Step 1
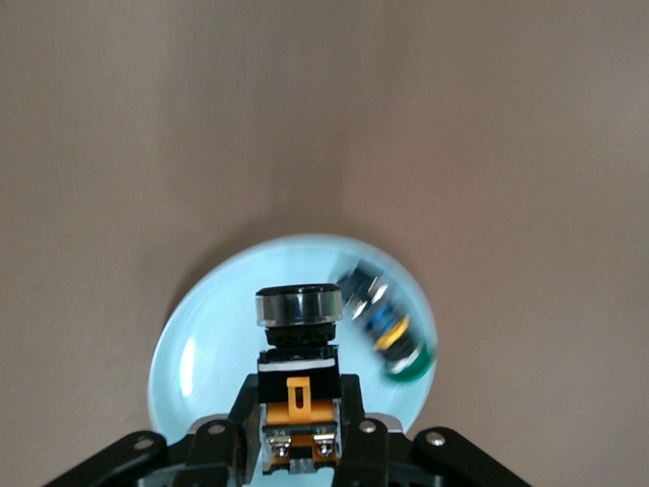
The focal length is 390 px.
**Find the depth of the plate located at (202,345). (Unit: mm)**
246 mm

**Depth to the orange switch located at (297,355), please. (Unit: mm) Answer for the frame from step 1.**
142 mm

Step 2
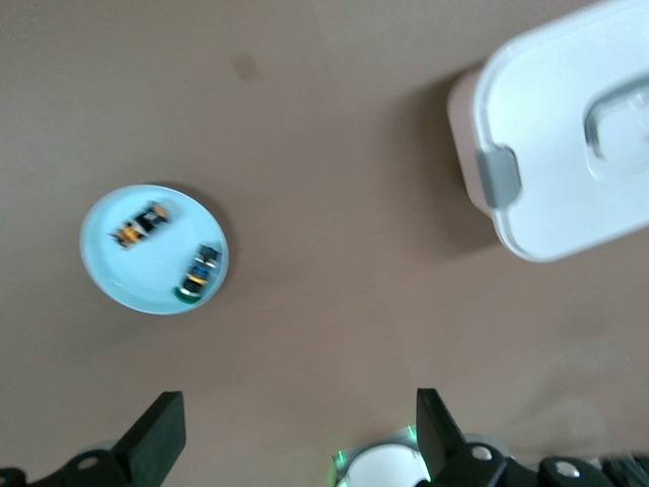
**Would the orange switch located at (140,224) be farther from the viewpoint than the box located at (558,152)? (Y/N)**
Y

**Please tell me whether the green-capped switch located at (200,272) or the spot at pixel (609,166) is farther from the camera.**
the green-capped switch located at (200,272)

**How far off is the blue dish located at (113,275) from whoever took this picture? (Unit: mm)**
549 mm

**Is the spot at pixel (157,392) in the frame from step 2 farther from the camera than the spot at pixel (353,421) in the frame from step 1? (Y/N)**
Y

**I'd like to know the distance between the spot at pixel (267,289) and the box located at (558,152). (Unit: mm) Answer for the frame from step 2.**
407 mm

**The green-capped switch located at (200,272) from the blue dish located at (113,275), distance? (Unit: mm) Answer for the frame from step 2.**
134 mm

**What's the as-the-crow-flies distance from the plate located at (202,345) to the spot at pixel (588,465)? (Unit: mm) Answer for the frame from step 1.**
381 mm

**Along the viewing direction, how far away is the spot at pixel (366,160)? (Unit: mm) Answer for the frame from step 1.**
249 mm

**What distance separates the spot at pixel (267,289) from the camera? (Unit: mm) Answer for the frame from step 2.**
584 mm

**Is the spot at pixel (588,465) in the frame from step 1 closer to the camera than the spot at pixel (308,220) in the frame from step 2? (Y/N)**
Y

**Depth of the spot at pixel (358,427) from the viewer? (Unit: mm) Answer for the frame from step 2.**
693 mm

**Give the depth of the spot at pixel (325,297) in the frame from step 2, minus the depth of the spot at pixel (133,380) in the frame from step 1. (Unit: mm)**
357 mm

